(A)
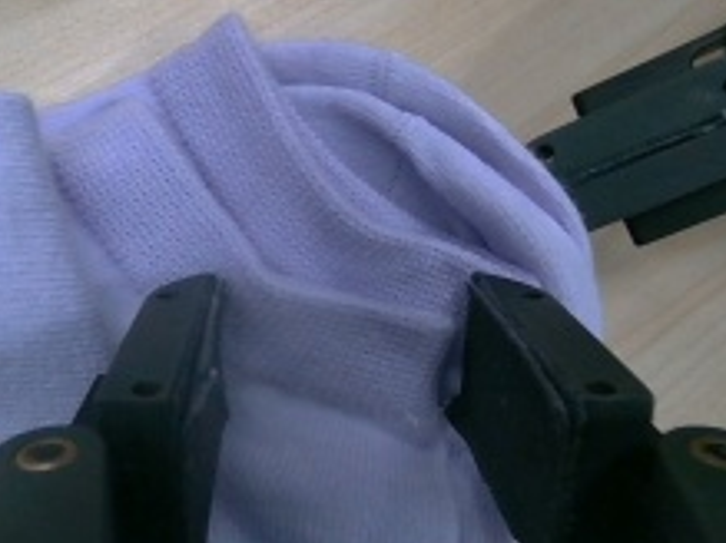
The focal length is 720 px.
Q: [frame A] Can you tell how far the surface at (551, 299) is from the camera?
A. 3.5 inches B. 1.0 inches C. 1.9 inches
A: A. 3.5 inches
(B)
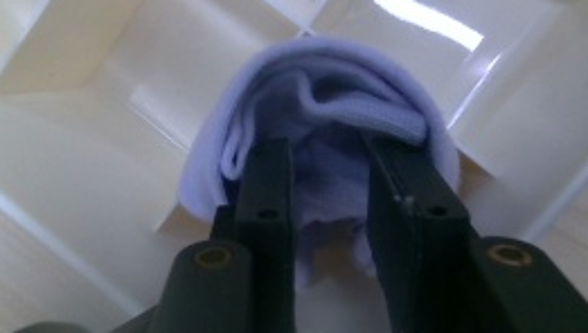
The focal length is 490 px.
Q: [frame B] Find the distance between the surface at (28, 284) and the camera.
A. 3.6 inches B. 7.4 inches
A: B. 7.4 inches
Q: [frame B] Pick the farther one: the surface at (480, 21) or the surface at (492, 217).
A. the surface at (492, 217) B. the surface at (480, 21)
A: B. the surface at (480, 21)
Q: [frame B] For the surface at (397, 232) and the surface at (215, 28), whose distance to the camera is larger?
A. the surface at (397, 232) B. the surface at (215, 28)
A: B. the surface at (215, 28)
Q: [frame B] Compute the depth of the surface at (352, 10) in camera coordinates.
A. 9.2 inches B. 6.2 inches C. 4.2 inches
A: B. 6.2 inches
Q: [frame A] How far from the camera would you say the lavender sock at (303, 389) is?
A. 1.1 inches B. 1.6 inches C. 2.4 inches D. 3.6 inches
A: D. 3.6 inches
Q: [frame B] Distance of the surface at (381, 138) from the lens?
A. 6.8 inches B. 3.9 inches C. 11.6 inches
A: B. 3.9 inches
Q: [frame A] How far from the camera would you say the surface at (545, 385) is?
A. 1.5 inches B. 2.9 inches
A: B. 2.9 inches
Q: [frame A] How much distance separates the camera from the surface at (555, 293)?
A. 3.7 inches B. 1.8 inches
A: A. 3.7 inches
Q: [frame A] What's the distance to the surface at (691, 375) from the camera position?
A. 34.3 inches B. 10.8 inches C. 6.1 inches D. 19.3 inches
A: C. 6.1 inches
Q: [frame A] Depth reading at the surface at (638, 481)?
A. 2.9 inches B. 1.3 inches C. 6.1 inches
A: A. 2.9 inches
